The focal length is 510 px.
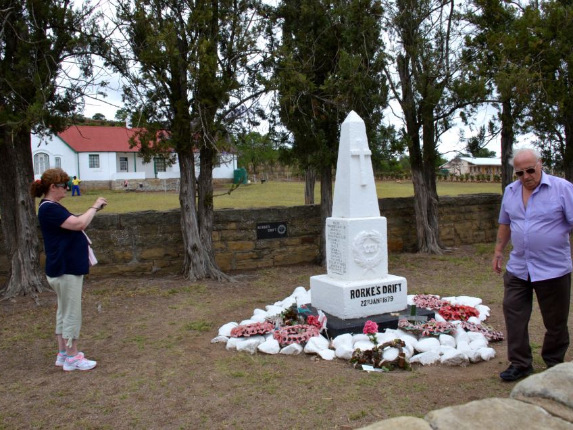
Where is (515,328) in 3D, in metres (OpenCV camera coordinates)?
(1.64, 0.81, 3.69)

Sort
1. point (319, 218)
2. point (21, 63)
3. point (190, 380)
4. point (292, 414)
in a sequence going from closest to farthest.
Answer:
point (292, 414), point (190, 380), point (21, 63), point (319, 218)

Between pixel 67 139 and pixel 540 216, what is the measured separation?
35.7 m

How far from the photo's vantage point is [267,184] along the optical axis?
36.6 metres

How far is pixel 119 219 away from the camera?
8.14 m

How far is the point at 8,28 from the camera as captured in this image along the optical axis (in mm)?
6809

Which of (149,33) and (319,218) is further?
(319,218)

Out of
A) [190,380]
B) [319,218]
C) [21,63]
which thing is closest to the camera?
[190,380]

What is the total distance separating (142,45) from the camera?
7.50 m

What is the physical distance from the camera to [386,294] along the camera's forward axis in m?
5.54

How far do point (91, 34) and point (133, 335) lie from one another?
4329 mm

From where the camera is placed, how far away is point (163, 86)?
7686 mm

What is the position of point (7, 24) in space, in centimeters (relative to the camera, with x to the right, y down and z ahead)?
(-364, -249, 671)

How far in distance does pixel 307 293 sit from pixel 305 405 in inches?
130

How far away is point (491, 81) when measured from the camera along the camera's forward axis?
955 cm

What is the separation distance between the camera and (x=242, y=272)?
345 inches

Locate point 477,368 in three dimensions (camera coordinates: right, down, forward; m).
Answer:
(1.56, 1.25, 4.18)

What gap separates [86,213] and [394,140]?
6.48 metres

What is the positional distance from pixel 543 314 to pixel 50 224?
3806mm

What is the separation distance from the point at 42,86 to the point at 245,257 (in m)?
4.13

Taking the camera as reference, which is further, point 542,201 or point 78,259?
point 78,259

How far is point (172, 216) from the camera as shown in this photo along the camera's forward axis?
27.8 ft
